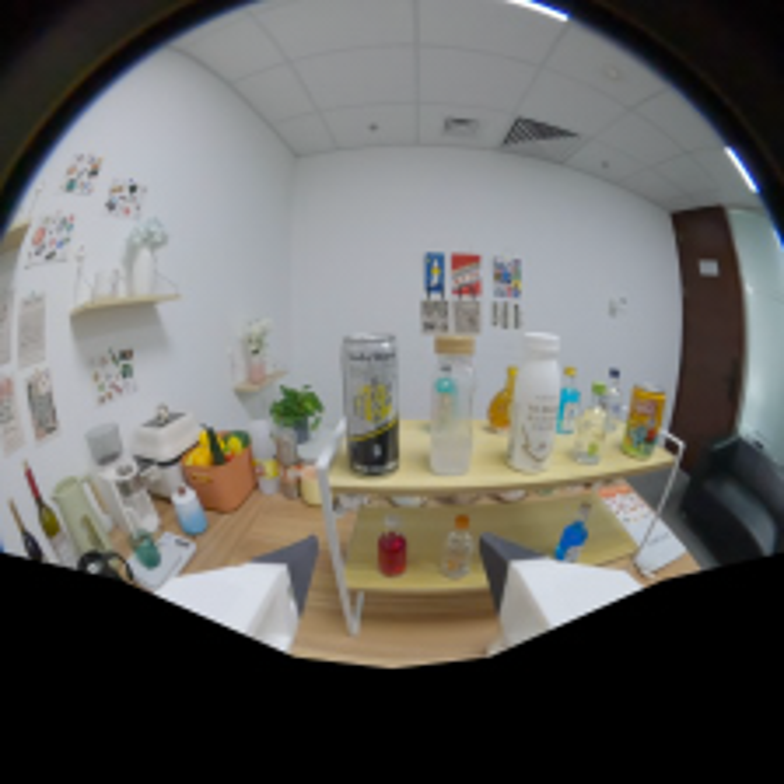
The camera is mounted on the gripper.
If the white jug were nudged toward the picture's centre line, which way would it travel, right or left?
left
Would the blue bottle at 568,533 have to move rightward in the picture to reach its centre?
no
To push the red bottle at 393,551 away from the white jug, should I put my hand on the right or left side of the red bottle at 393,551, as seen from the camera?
right
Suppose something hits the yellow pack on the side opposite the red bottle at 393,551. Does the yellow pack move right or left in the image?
left
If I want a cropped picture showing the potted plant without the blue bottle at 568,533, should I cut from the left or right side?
right
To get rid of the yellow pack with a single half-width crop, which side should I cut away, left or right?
right
